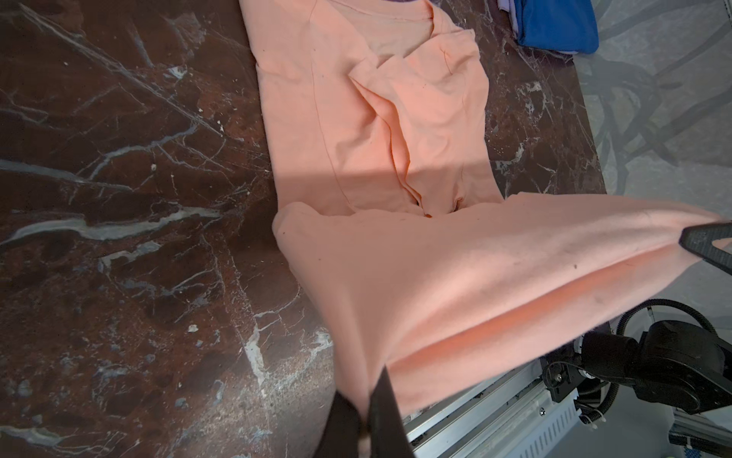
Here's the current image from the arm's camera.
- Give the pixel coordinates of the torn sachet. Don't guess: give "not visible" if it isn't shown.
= not visible
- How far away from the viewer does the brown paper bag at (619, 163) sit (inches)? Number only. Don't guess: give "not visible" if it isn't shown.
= not visible
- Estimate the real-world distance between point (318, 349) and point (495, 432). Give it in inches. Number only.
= 9.8
